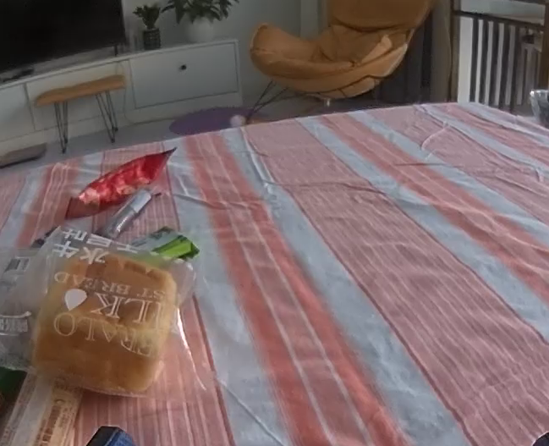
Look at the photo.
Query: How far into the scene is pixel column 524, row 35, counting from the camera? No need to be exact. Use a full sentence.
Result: In this image, the depth of pixel column 524, row 35 is roughly 192cm.
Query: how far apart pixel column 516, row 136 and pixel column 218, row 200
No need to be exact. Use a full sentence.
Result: Going straight from pixel column 516, row 136 to pixel column 218, row 200 covers 41cm.
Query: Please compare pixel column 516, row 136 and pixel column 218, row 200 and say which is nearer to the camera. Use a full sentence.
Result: Between pixel column 516, row 136 and pixel column 218, row 200, the lens is nearest to pixel column 218, row 200.
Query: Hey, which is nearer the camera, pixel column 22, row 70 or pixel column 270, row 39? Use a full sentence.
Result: Of pixel column 22, row 70 and pixel column 270, row 39, the camera is closer to pixel column 270, row 39.
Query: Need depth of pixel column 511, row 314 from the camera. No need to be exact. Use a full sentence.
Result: The z-distance from the camera to pixel column 511, row 314 is 31cm.
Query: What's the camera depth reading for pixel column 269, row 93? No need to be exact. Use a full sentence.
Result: The camera depth at pixel column 269, row 93 is 285cm.
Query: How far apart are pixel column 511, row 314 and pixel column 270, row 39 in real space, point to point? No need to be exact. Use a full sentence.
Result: The distance of pixel column 511, row 314 from pixel column 270, row 39 is about 215cm.
